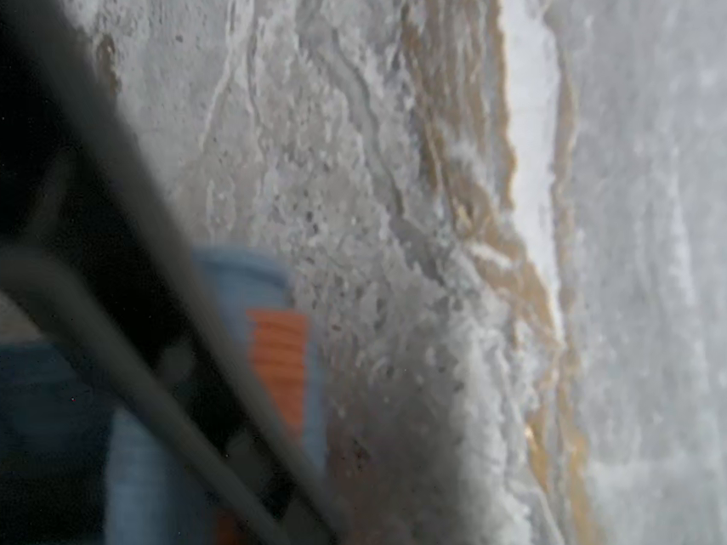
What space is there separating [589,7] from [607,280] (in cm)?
3.4

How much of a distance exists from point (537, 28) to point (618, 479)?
58mm

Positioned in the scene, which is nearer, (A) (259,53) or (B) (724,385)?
(B) (724,385)

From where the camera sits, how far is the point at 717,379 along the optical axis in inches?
3.08

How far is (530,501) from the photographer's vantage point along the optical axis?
0.083 metres

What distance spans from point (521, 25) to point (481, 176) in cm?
2.0

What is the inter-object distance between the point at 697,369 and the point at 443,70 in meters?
0.051

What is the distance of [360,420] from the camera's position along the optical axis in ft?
0.303

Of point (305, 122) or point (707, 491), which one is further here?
point (305, 122)

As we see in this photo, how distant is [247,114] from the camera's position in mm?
104

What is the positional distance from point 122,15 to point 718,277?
111 mm

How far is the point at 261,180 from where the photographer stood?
0.102 m

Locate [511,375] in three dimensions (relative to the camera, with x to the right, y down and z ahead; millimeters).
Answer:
(20, 14, 86)

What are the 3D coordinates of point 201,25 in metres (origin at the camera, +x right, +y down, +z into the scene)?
(-0.031, -0.043, 0.108)

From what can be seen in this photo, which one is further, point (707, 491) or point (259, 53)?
point (259, 53)

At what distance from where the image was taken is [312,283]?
97 mm

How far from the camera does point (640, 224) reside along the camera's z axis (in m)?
0.082

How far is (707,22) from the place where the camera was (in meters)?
0.082

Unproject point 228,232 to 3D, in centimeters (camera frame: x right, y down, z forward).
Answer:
(-2.5, -0.7, 10.3)

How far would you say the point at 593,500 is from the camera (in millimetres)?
81

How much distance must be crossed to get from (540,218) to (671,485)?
3.6cm
